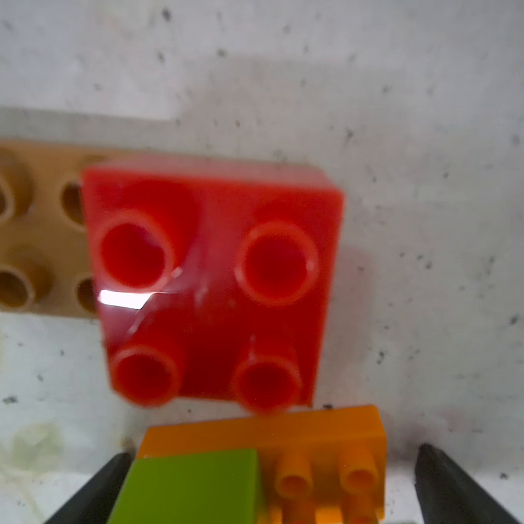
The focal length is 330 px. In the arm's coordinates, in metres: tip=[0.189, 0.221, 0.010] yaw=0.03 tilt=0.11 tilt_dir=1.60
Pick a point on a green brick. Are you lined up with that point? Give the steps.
Green brick: at (186, 493)
Spot straight below the gripper: (275, 469)
Offset right in the picture ≈ -0.020 m
Offset up in the picture ≈ 0.016 m (measured in the arm's xy plane; from this camera angle, the point appears below the landing spot)
Picture right, in the arm's axes = (cos(yaw), sin(yaw)) = (cos(0.03), sin(0.03)) = (1.000, 0.030)
Picture up, in the arm's axes = (-sin(yaw), cos(yaw)) = (-0.030, 1.000)
Move = offset right × picture right + offset up × picture up = -0.020 × (1.000, 0.030) + 0.016 × (-0.030, 1.000) = (-0.020, 0.015) m
Goal = tip + move = (0.189, 0.221) + (-0.020, 0.015) = (0.169, 0.236) m
Distance to move = √((-0.020)² + 0.015²) = 0.025 m
Lined up (within 0.02 m)? 0.025 ≥ 0.02, so no
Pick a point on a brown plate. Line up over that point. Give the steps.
Brown plate: at (14, 226)
Spot straight below the gripper: (275, 469)
Offset right in the picture ≈ -0.048 m
Offset up in the picture ≈ 0.068 m
Picture right, in the arm's axes = (cos(yaw), sin(yaw)) = (cos(0.03), sin(0.03)) = (1.000, 0.030)
Picture up, in the arm's axes = (-sin(yaw), cos(yaw)) = (-0.030, 1.000)
Move = offset right × picture right + offset up × picture up = -0.048 × (1.000, 0.030) + 0.068 × (-0.030, 1.000) = (-0.050, 0.067) m
Goal = tip + move = (0.189, 0.221) + (-0.050, 0.067) = (0.139, 0.288) m
Distance to move = √((-0.050)² + 0.067²) = 0.084 m
Lined up already (within 0.02 m)? 0.084 ≥ 0.02, so no
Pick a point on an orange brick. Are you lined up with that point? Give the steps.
Orange brick: at (315, 431)
Spot straight below the gripper: (275, 469)
Offset right in the picture ≈ 0.011 m
Offset up in the picture ≈ 0.020 m
Picture right, in the arm's axes = (cos(yaw), sin(yaw)) = (cos(0.03), sin(0.03)) = (1.000, 0.030)
Picture up, in the arm's axes = (-sin(yaw), cos(yaw)) = (-0.030, 1.000)
Move = offset right × picture right + offset up × picture up = 0.011 × (1.000, 0.030) + 0.020 × (-0.030, 1.000) = (0.010, 0.020) m
Goal = tip + move = (0.189, 0.221) + (0.010, 0.020) = (0.199, 0.241) m
Distance to move = √(0.010² + 0.020²) = 0.022 m
Lined up (within 0.02 m)? 0.022 ≥ 0.02, so no
